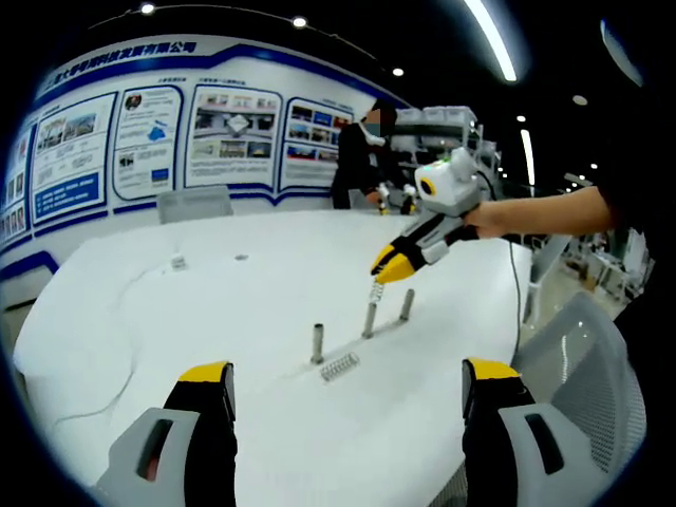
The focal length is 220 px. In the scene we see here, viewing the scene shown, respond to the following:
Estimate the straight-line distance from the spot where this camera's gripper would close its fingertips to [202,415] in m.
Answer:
0.08

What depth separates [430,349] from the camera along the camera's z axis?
304mm

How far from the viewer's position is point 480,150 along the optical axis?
228.0 cm

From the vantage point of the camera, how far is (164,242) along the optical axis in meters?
0.58

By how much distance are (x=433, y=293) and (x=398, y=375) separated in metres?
0.27

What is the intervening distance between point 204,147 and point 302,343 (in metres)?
2.14

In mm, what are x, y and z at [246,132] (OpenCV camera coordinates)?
(-969, -1251, 1812)

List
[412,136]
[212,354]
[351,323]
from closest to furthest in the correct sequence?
[212,354], [351,323], [412,136]

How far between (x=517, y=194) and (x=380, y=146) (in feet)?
14.61

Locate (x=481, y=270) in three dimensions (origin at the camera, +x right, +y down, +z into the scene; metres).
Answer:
(0.465, 0.042, 0.659)

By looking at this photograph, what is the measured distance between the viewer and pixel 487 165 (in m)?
2.79

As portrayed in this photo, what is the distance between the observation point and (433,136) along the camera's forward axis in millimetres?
2581

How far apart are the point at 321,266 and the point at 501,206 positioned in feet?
1.38

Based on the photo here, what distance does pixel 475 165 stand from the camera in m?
0.22

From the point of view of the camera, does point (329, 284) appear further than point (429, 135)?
No

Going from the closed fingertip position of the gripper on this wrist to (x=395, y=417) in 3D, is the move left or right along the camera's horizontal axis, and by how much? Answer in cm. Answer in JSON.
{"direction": "right", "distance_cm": 5.2}

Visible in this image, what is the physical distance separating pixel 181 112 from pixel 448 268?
2.34 metres

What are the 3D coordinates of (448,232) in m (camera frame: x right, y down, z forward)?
(0.126, -0.031, 0.250)

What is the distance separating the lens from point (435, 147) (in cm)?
297.2

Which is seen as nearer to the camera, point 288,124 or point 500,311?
point 500,311

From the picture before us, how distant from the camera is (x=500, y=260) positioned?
31.93 inches

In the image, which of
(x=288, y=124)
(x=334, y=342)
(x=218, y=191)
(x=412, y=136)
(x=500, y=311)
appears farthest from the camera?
(x=412, y=136)

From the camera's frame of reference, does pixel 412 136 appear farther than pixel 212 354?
Yes

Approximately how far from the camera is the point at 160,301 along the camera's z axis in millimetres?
306

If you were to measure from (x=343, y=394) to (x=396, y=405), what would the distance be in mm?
62

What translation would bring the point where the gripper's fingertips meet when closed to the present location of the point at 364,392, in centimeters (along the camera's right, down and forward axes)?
(2.0, 9.6, 11.0)

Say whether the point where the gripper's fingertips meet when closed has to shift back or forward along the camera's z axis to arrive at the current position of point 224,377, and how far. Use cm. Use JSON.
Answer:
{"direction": "back", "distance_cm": 3.5}
